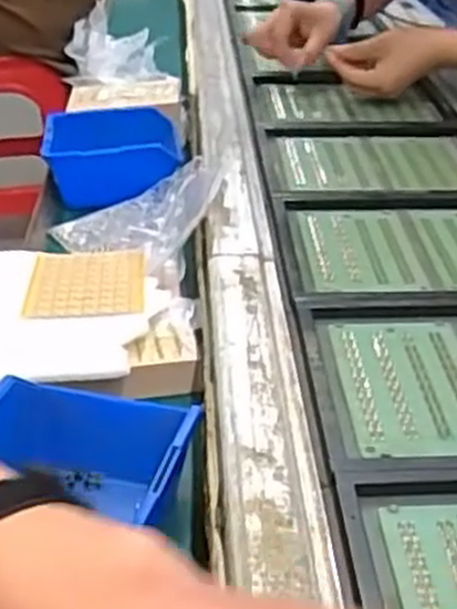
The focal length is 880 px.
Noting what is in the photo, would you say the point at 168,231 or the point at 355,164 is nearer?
the point at 168,231

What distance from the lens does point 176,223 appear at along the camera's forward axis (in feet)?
2.340

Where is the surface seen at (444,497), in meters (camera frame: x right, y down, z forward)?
(0.112, 0.100, 0.445)

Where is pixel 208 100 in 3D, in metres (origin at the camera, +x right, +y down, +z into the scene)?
(-0.020, -0.220, 0.979)

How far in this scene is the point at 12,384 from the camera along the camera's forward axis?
1.764 ft

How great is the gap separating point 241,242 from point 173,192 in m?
0.078

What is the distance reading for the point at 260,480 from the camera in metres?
0.444

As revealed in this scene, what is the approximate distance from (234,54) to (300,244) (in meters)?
0.502

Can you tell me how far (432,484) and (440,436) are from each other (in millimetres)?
50

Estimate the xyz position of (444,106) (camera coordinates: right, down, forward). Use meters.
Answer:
(0.235, -0.214, 0.967)

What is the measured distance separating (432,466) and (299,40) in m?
0.683

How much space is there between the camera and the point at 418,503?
1.444 feet

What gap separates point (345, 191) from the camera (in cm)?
76.0

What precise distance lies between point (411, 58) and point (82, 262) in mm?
442

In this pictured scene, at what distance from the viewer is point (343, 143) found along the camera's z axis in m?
0.896

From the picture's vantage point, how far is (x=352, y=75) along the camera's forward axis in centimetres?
97.8

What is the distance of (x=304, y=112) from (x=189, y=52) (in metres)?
0.271

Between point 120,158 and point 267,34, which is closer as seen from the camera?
point 120,158

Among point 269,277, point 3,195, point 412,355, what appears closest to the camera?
point 412,355

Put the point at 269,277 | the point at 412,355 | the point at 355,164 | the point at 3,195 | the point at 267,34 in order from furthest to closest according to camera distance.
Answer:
the point at 3,195 → the point at 267,34 → the point at 355,164 → the point at 269,277 → the point at 412,355

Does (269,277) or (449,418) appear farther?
(269,277)

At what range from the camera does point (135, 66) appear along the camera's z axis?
1234 millimetres

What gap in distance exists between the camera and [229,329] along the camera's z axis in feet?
1.863
